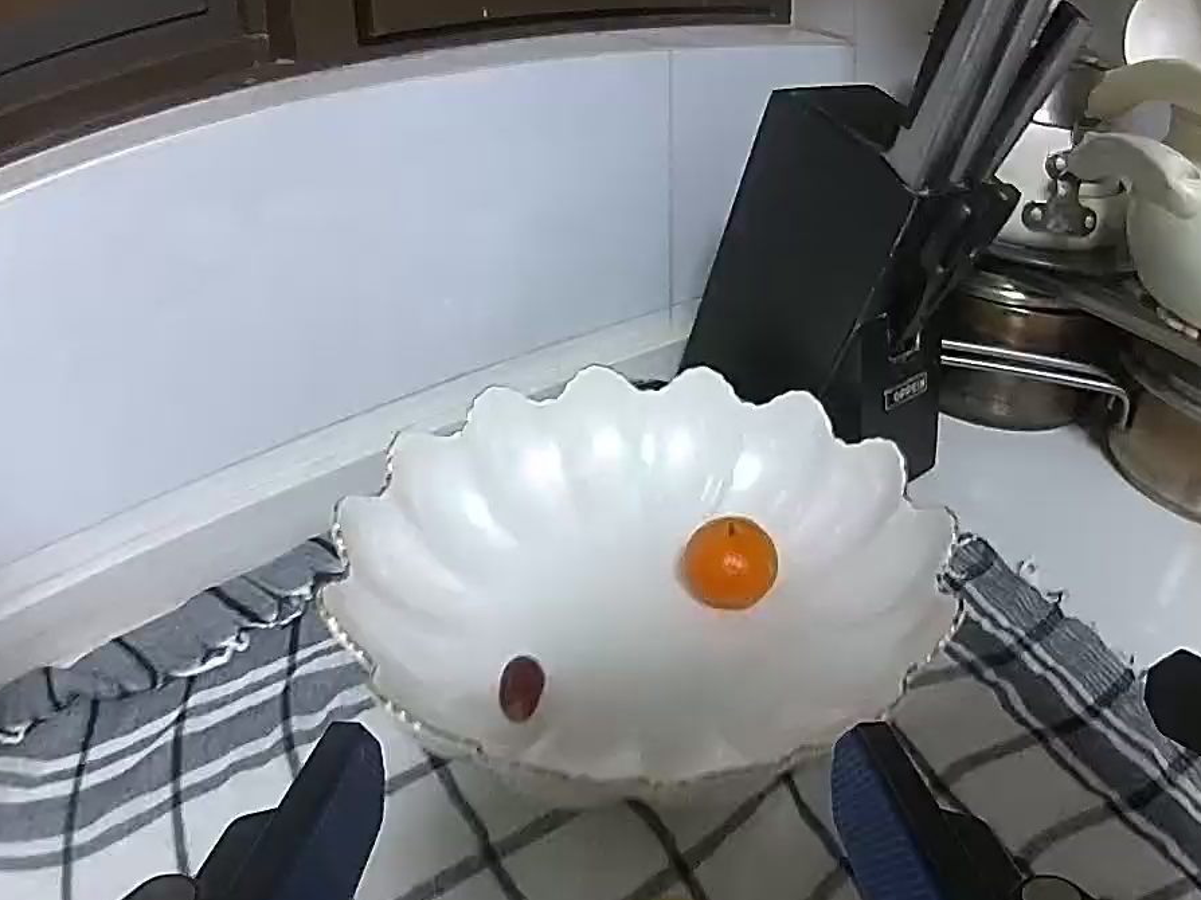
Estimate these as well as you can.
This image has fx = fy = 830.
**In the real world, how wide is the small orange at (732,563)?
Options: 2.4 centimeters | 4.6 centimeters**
4.6 centimeters

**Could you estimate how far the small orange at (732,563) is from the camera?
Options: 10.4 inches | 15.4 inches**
15.4 inches

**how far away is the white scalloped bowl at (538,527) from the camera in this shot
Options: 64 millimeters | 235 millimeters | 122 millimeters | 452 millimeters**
452 millimeters

